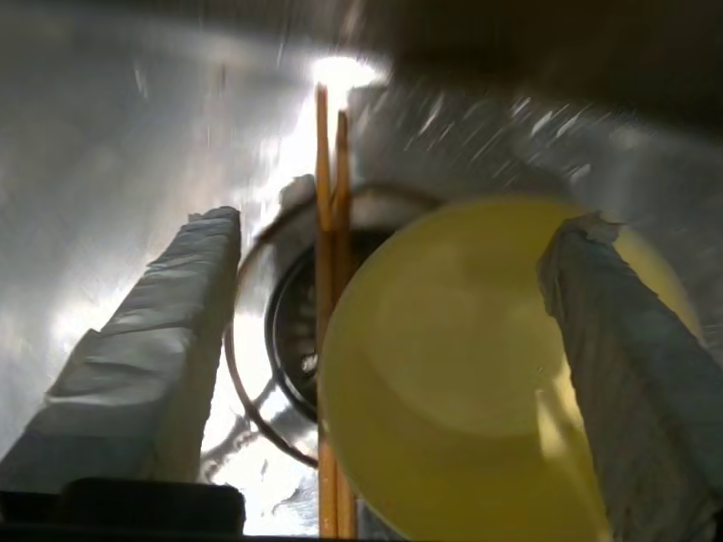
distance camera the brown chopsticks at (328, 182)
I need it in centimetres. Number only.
21.8
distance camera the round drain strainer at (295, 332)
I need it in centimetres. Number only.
21.9
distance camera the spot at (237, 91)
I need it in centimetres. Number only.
21.5
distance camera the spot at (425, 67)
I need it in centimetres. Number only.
21.5
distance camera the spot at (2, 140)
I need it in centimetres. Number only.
20.6
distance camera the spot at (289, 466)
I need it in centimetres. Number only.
21.9
